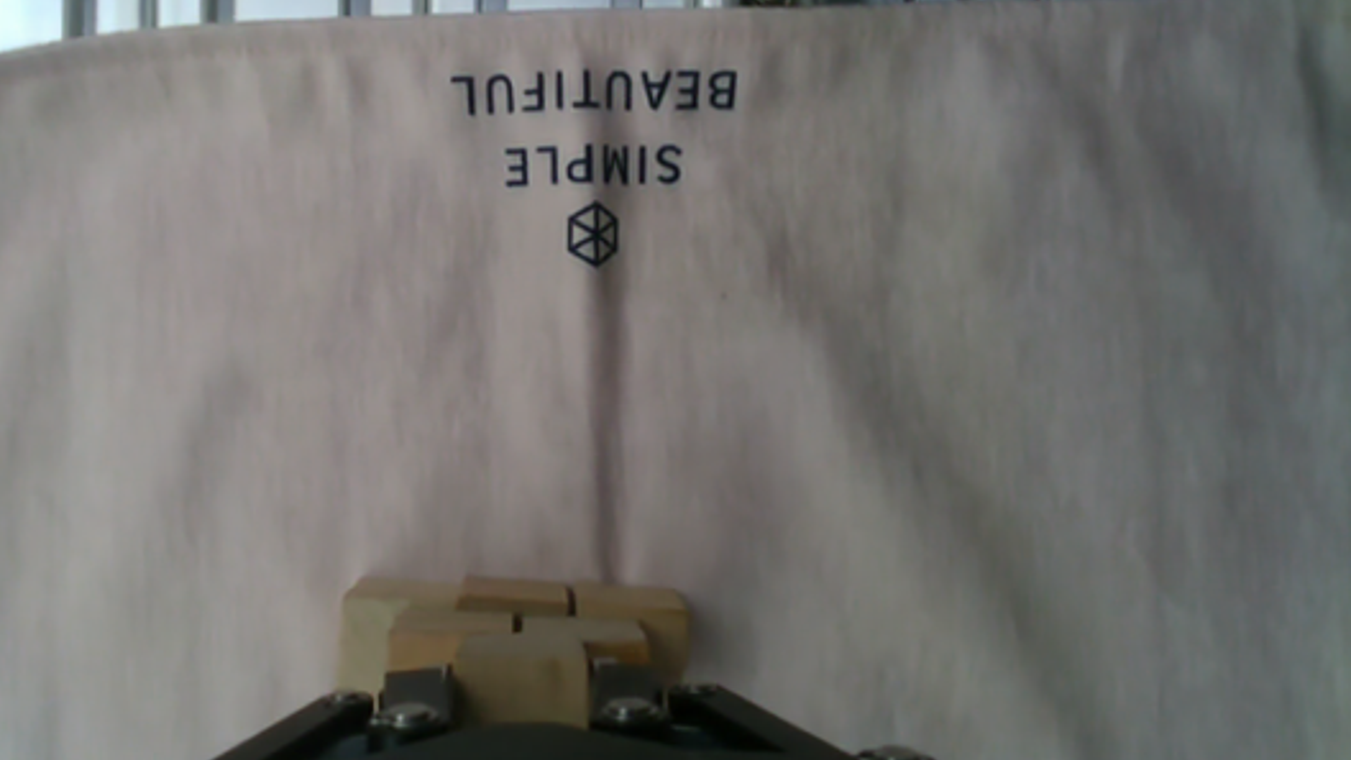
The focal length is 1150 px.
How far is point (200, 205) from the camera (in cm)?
33.5
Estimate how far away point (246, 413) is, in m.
0.335
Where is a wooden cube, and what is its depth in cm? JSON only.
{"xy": [433, 630], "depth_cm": 24.6}
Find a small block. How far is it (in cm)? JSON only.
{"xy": [507, 594], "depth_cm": 31.5}
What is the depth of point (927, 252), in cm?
33.7
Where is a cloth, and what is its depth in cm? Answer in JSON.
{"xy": [182, 356], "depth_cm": 33.5}
